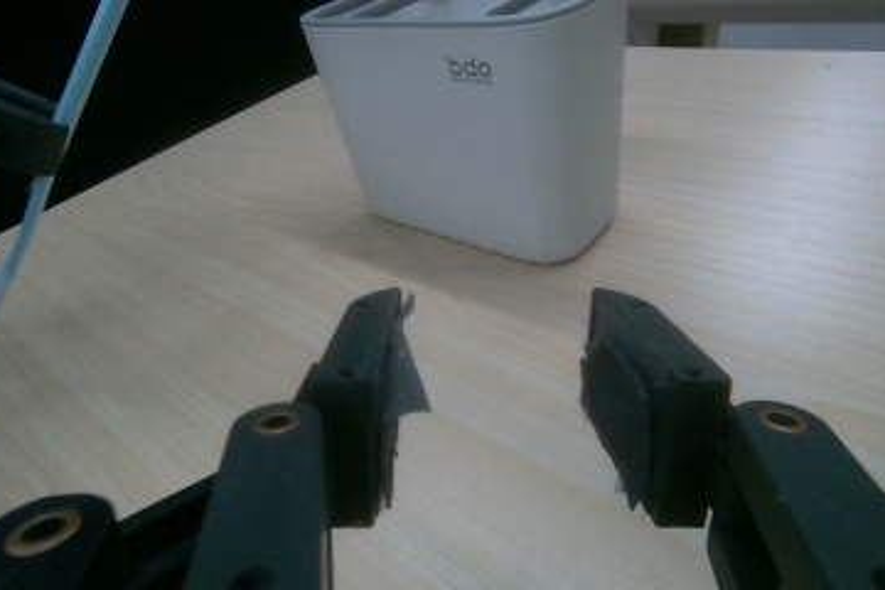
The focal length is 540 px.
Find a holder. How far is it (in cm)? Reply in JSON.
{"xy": [480, 121], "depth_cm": 21.7}
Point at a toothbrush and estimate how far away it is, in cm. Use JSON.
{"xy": [62, 111], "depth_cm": 21.2}
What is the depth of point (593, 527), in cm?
15.7
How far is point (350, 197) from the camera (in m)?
0.346
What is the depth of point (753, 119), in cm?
32.9
